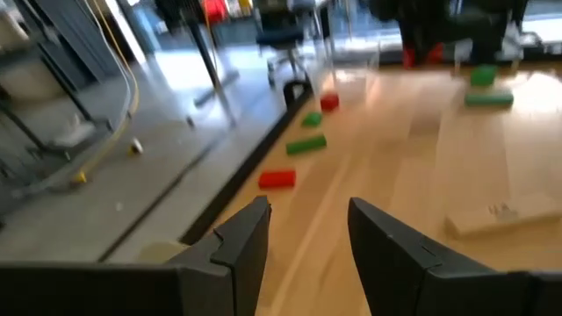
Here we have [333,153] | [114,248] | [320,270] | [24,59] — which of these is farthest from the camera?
[24,59]

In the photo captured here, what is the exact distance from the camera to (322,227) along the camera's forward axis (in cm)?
39.3

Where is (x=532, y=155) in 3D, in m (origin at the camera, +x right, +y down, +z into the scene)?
(0.360, -0.008, 0.407)

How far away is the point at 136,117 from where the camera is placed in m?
3.138

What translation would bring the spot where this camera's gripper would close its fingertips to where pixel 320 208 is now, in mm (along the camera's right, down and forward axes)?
(44, 51, 312)

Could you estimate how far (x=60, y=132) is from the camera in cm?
302.0

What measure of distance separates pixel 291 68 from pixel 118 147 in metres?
1.961

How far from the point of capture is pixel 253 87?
3.065 m

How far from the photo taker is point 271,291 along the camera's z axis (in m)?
0.338

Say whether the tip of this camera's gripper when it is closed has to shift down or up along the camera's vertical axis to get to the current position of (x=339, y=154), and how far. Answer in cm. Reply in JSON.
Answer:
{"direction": "up", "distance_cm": 3.2}

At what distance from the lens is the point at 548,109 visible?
0.475 m

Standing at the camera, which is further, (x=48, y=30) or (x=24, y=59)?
(x=48, y=30)

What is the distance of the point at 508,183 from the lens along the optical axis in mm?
380

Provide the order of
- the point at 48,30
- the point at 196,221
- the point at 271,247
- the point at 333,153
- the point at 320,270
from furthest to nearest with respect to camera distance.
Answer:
the point at 48,30, the point at 333,153, the point at 196,221, the point at 271,247, the point at 320,270

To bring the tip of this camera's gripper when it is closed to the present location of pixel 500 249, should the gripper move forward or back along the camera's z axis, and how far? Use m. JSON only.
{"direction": "forward", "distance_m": 0.206}

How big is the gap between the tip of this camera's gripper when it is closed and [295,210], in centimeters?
32.6

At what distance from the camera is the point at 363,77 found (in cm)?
62.7

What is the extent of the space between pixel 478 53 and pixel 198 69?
390.4cm

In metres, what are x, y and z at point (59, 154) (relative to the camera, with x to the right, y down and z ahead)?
(-2.129, -0.070, 2.671)

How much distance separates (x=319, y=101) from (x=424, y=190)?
350 mm

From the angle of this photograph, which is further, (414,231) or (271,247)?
(271,247)

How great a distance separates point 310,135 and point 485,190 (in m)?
0.306

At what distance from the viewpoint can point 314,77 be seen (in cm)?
67.0

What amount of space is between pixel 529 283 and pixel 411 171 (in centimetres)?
43.4

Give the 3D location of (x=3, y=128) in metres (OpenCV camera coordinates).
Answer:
(-3.425, -0.402, 3.452)

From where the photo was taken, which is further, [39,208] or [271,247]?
[39,208]

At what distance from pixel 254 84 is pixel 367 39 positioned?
8.022 feet
